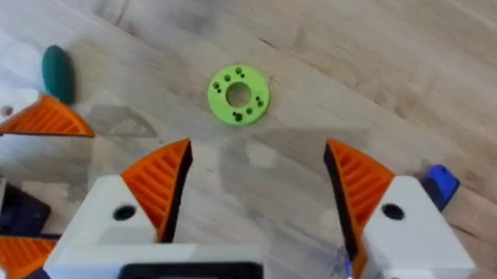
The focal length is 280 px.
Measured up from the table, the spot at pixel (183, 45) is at 0.0cm.
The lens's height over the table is 43.0cm.
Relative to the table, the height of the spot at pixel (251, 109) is 1.7cm.
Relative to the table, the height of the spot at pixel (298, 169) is 0.0cm.
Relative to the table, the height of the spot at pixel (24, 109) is 17.0cm.
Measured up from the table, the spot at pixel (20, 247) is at 16.0cm.
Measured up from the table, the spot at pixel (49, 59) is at 3.0cm.
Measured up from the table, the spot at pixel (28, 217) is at 2.9cm.
